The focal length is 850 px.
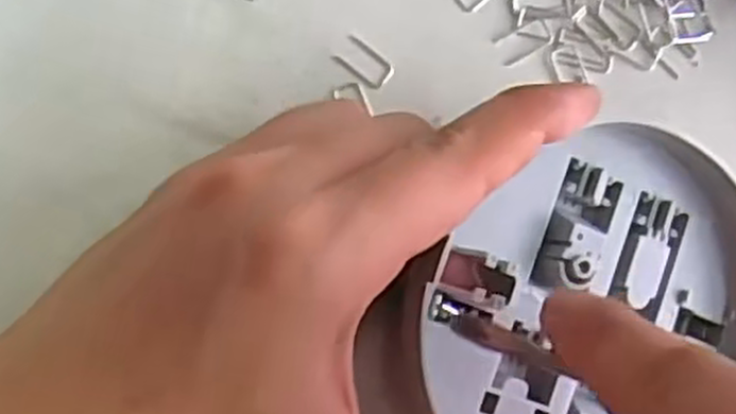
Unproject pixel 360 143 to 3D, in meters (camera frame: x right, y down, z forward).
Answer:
(-0.002, -0.014, 0.192)

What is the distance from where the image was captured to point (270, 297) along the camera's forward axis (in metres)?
0.164

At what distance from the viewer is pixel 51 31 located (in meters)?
0.230

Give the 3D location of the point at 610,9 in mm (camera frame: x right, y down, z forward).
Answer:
(71, -58, 257)

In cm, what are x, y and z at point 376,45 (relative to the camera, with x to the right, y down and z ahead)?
(0.2, -4.6, 24.4)

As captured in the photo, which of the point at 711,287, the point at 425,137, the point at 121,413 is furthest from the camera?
the point at 711,287

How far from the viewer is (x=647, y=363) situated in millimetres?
162

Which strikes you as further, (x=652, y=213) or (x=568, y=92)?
(x=652, y=213)

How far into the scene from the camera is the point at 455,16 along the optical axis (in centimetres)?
25.0

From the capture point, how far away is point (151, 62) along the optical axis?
23.3 centimetres

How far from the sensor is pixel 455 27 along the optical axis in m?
0.250

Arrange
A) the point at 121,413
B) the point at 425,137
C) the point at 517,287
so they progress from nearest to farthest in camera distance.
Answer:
the point at 121,413, the point at 425,137, the point at 517,287

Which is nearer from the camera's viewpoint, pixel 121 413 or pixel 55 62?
pixel 121 413

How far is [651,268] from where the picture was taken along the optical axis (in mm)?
233

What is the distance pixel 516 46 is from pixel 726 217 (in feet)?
0.248

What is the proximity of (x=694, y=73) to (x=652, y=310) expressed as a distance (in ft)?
0.246

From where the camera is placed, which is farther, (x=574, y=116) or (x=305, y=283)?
(x=574, y=116)

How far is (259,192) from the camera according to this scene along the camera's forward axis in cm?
17.8

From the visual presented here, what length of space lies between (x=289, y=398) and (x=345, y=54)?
11.0 centimetres

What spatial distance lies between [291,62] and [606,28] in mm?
94

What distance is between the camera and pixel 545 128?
0.198m

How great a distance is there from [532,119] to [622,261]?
0.188 ft

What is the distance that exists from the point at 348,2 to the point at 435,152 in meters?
0.077
